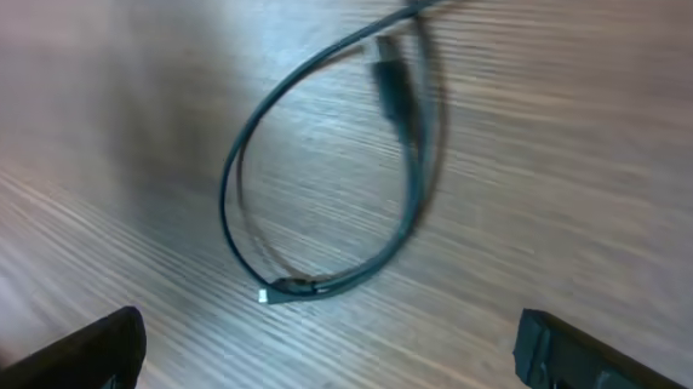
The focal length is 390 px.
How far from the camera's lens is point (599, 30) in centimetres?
14.8

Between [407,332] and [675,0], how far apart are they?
0.169m

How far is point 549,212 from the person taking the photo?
16.1cm

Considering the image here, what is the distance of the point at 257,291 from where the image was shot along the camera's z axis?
0.235m

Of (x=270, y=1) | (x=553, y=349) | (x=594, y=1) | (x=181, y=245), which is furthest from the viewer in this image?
(x=181, y=245)

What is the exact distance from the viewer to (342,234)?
0.205 metres

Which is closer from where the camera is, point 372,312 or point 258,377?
point 372,312

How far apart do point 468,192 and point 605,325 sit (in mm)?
73

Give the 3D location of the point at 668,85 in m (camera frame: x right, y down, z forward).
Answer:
(0.114, -0.039, 0.140)

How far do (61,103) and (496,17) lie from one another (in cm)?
33.9

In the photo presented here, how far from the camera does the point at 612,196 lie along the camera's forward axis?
0.151 meters

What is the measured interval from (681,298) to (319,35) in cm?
19.0

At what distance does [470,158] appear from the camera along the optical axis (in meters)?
0.173

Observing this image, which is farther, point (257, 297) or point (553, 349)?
point (257, 297)

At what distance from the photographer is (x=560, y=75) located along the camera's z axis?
15.5 centimetres

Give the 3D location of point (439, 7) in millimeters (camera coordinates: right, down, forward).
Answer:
(41, -83, 174)

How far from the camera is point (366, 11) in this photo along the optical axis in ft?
0.621

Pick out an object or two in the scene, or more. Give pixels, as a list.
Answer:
- thin dark cable (229, 178)
